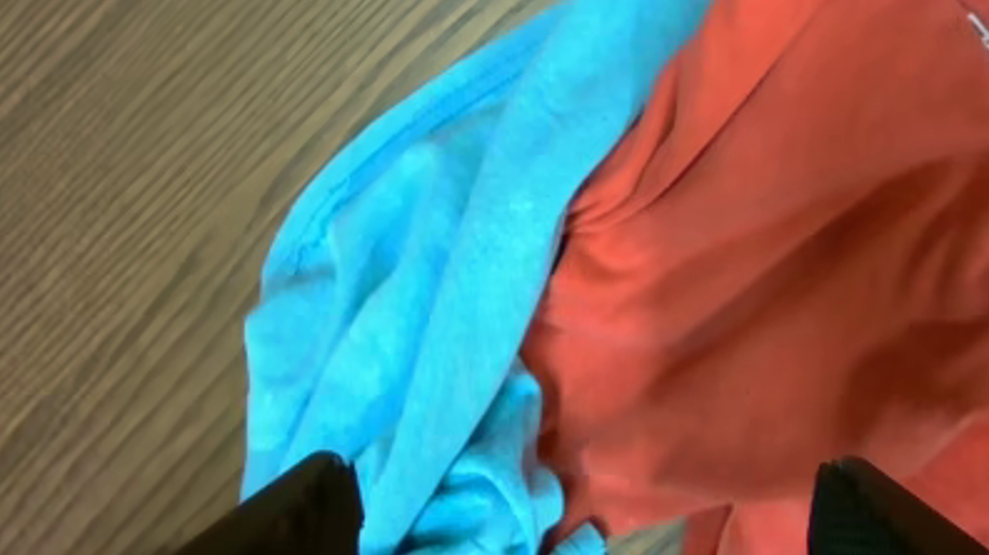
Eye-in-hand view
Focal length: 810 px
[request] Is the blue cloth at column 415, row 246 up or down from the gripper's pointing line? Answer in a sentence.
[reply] The gripper should go down.
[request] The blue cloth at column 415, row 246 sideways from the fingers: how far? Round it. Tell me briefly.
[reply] 5 cm left, more or less.
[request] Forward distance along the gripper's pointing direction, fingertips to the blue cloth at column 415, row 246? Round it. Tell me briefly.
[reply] About 15 cm along the axis.
